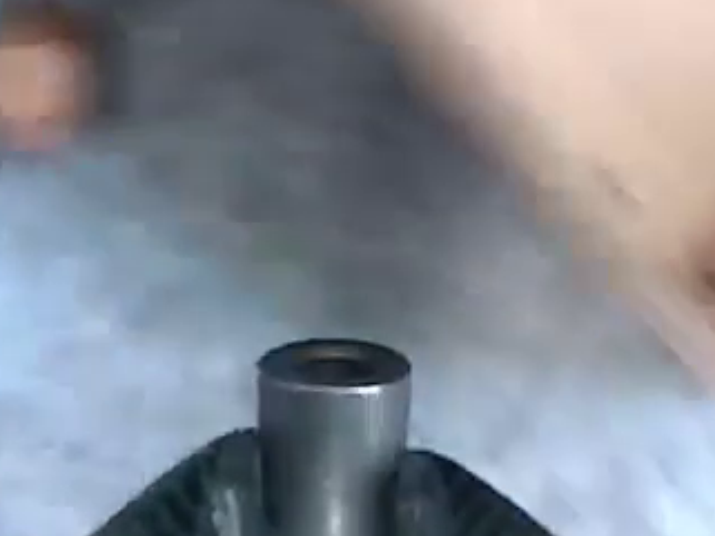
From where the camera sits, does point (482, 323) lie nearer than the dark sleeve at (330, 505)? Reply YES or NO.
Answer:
NO
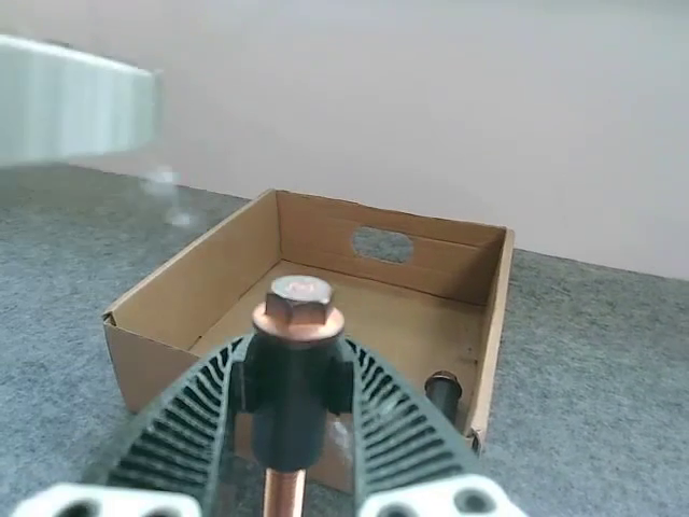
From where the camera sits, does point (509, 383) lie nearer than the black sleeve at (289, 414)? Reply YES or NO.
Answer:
NO
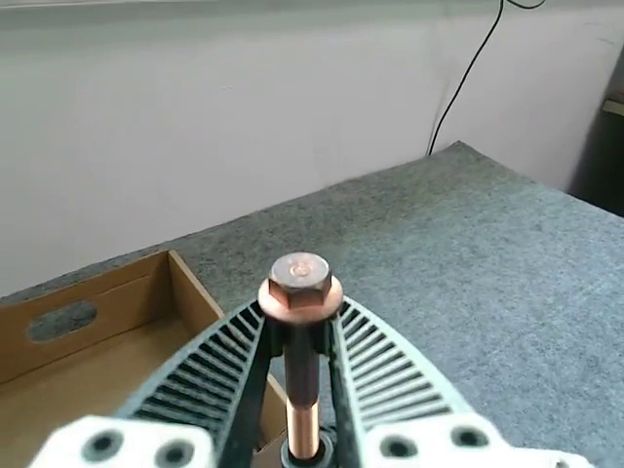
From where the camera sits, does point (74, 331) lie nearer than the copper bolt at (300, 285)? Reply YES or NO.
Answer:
NO
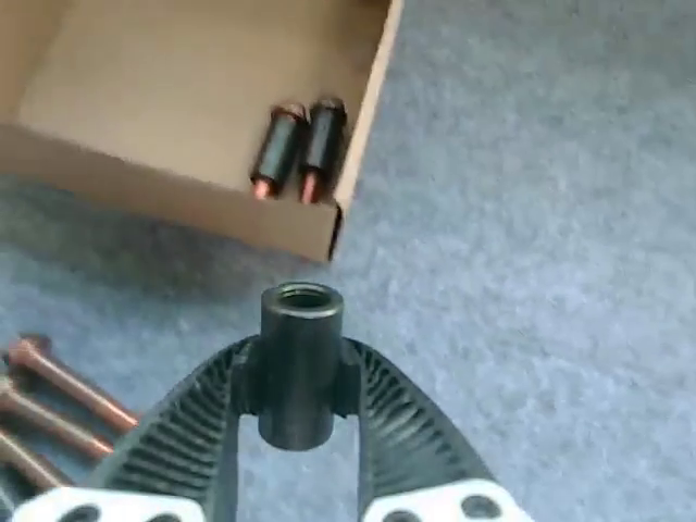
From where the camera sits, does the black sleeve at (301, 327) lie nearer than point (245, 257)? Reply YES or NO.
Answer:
YES
